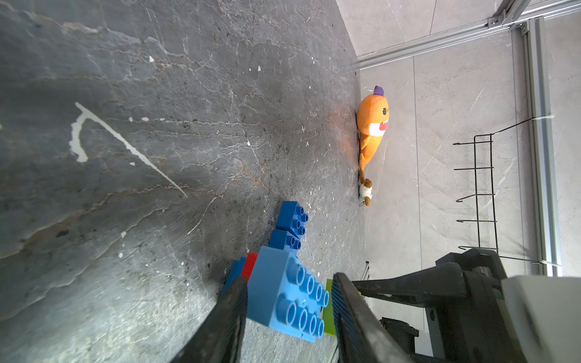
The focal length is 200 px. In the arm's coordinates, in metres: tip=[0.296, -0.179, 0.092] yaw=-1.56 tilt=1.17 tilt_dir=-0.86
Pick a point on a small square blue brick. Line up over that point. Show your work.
Small square blue brick: at (293, 218)
Spot straight below the gripper: (280, 286)
Offset right in the picture ≈ 0.114 m
Offset up in the picture ≈ 0.025 m
Picture right, in the arm's axes = (cos(yaw), sin(yaw)) = (cos(-1.56), sin(-1.56)) = (0.011, -1.000)
Picture up, in the arm's axes = (-sin(yaw), cos(yaw)) = (1.000, 0.011)
Move = offset right × picture right + offset up × picture up = 0.114 × (0.011, -1.000) + 0.025 × (1.000, 0.011) = (0.026, -0.114) m
Goal = tip + move = (0.296, -0.179) + (0.026, -0.114) = (0.322, -0.293) m
Length of the move = √(0.026² + (-0.114)²) = 0.117 m
Lined up already (within 0.02 m)? 0.117 ≥ 0.02, so no
